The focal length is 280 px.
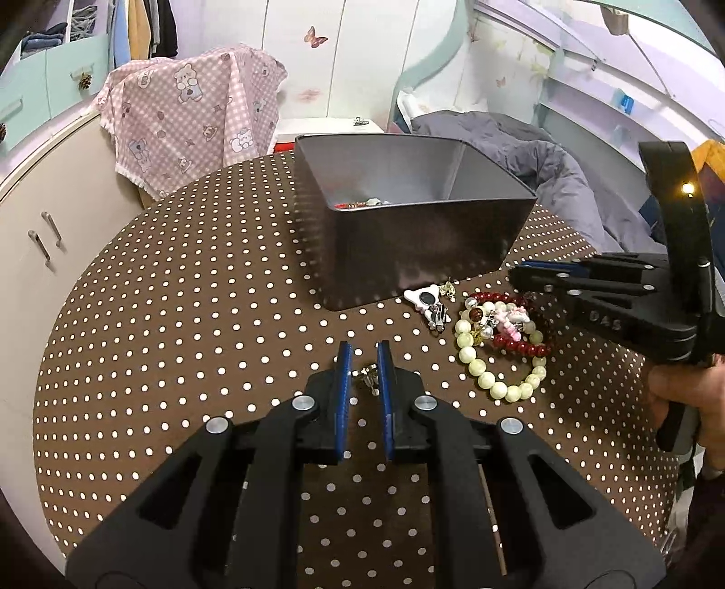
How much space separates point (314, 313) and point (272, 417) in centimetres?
9.2

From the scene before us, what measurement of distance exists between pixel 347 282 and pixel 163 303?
115mm

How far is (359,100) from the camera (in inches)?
53.57

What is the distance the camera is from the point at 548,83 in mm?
1318

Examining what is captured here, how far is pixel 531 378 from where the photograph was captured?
13.3 cm

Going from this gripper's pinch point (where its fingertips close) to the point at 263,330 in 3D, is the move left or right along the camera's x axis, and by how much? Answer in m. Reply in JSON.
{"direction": "left", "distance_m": 0.054}

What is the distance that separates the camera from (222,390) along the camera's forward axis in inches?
4.56

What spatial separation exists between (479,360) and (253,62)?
1162 mm

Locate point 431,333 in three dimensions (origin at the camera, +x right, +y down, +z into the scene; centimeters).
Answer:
(3.9, 3.0, 15.5)

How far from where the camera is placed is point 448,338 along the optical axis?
154 millimetres

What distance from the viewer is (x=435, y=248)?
148 mm

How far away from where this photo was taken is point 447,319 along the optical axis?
16.3 centimetres

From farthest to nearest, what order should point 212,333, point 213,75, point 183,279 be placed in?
point 213,75, point 183,279, point 212,333

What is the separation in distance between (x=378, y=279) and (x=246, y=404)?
0.093 meters

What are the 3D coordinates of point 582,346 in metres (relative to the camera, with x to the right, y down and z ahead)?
(0.165, 0.050, 0.159)

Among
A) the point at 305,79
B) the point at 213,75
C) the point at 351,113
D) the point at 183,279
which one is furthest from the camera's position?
the point at 351,113

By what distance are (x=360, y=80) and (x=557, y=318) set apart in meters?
1.585

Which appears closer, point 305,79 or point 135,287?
point 135,287

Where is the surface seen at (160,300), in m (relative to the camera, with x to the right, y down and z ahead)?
(-0.127, 0.012, 0.141)

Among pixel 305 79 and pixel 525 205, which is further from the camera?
pixel 305 79

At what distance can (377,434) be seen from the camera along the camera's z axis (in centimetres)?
11.3

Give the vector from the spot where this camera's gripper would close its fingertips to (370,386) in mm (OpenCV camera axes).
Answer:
(4, 16, -2)

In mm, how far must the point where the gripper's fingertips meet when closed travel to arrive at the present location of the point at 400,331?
32

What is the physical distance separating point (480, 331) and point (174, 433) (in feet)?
0.555

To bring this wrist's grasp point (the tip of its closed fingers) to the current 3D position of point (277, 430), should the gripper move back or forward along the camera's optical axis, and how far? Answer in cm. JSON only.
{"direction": "back", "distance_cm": 7.1}

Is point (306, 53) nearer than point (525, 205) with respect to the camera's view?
No

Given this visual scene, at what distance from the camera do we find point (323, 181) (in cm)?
19.2
